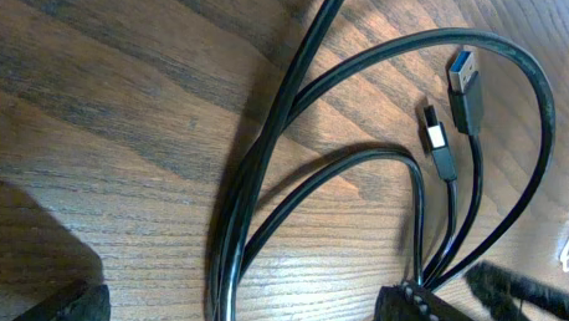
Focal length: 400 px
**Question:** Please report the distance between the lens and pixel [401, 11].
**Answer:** 13.7 cm

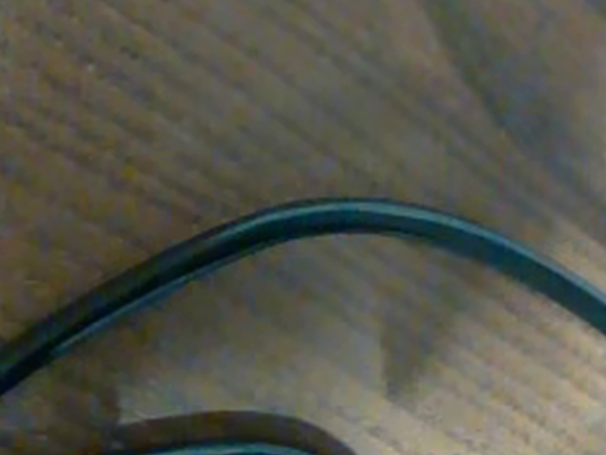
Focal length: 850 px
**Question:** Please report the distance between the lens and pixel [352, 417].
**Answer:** 11.3 cm

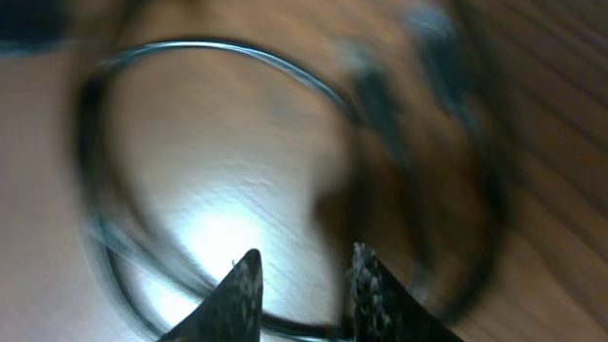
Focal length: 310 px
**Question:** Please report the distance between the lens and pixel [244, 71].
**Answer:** 12.6 cm

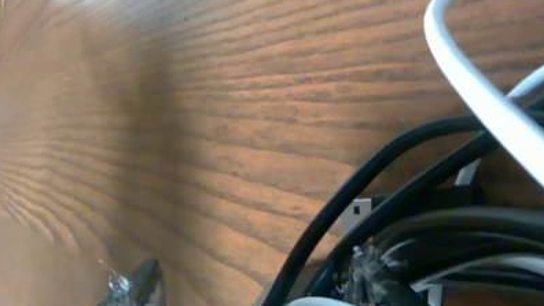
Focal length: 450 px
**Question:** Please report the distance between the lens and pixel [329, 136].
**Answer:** 14.7 cm

